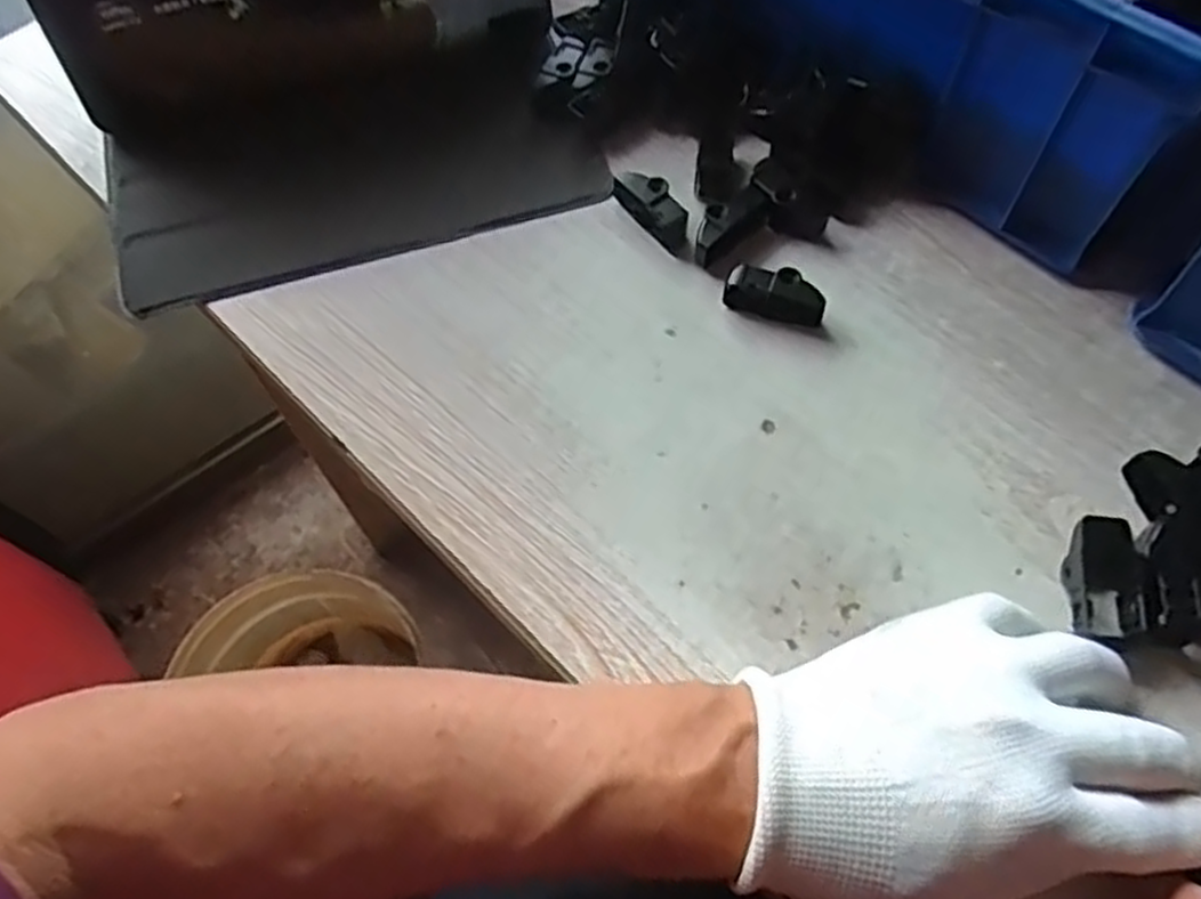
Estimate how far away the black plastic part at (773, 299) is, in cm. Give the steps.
Edges: (725, 281), (825, 306)
Real span ~ 4.9 cm
Span in pixels = sqrt((825 - 725)**2 + (306 - 281)**2) = 103 px
Focal length ~ 870 px
Depth = focal length * real span / span in pixels = 870 * 4.9 / 103 = 41.4 cm
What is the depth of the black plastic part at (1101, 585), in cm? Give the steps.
Edges: (1100, 515), (1100, 641)
Real span ~ 4.9 cm
Span in pixels = 641 - 515 = 126 px
Depth = focal length * real span / span in pixels = 870 * 4.9 / 126 = 33.8 cm
